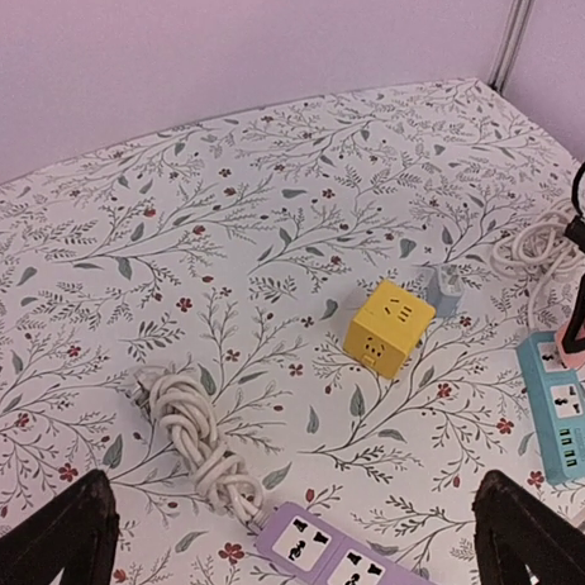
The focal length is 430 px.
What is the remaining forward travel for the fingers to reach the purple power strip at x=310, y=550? 0.109 m
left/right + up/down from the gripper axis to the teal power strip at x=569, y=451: right by 0.257 m and down by 0.196 m
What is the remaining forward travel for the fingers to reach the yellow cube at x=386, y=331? 0.253 m
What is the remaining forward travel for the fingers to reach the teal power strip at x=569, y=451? 0.169 m
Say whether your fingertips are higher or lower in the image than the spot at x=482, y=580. higher
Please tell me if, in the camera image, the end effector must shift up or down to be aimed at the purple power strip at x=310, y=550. down
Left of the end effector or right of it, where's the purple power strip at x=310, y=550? right
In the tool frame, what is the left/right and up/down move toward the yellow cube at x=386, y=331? right by 0.079 m and down by 0.106 m
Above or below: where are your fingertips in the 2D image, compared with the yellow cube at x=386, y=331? below
